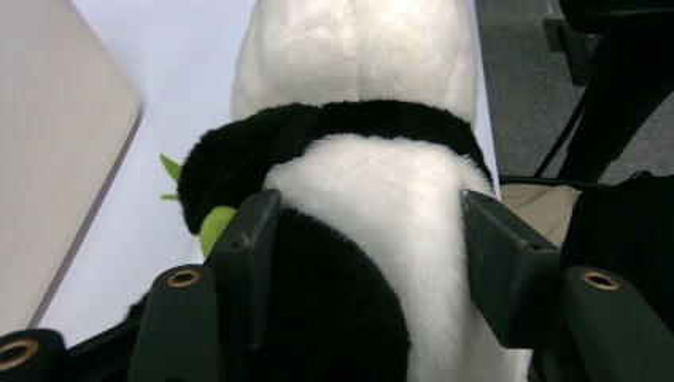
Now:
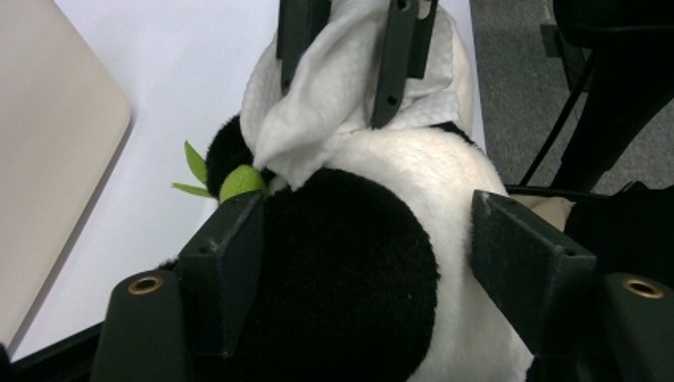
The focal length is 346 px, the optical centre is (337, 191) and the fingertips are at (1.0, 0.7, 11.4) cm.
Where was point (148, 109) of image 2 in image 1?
[155, 101]
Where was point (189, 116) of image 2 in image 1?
[195, 109]
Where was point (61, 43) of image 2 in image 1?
[74, 36]
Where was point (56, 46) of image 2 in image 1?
[69, 39]
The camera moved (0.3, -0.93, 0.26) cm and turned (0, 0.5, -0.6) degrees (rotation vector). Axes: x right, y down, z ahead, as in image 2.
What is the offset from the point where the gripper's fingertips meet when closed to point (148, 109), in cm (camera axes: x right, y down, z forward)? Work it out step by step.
Same point in image 1: (155, 101)
Lens distortion: small
With the camera's turn undone = (155, 101) rotated by (0, -0.5, 0.6) degrees = (152, 99)
Parallax in y = 99 − 109 = -10 px
Pixels from centre = 99 − 191 = -92 px
Depth = (focal length × move down − pixels from centre × move ahead) ÷ parallax = (346 × (-0.93) − (-92) × 0.26) ÷ (-10) = (-321.78 − (-23.92)) ÷ (-10) = -297.86 ÷ (-10) = 29.8 cm
Right of the camera = (x − centre x) × depth ÷ focal length = (148 − 337) × 29.8 ÷ 346 = -16.3 cm
Down from the camera = (y − centre y) × depth ÷ focal length = (109 − 191) × 29.8 ÷ 346 = -7.1 cm
From the fingertips = (right, down, depth) − fingertips = (-16.3, -7.1, 29.8) − (1.0, 0.7, 11.4) = (-17.3, -7.8, 18.4) cm
If I closed now, would that point be between the fingertips? no
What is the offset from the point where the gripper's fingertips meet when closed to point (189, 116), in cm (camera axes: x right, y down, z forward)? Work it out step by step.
Same point in image 1: (195, 109)
Lens distortion: small
With the camera's turn undone = (195, 109) rotated by (0, -0.5, 0.6) degrees = (192, 107)
Parallax in y = 107 − 116 = -9 px, too small to triangulate
Depth by eye ≈ 29.5 cm
Right of the camera = (x − centre x) × depth ÷ focal length = (189 − 337) × 29.5 ÷ 346 = -12.6 cm
Down from the camera = (y − centre y) × depth ÷ focal length = (116 − 191) × 29.5 ÷ 346 = -6.4 cm
From the fingertips = (right, down, depth) − fingertips = (-12.6, -6.4, 29.5) − (1.0, 0.7, 11.4) = (-13.6, -7.1, 18.1) cm
If I closed now, would that point be between the fingertips? no
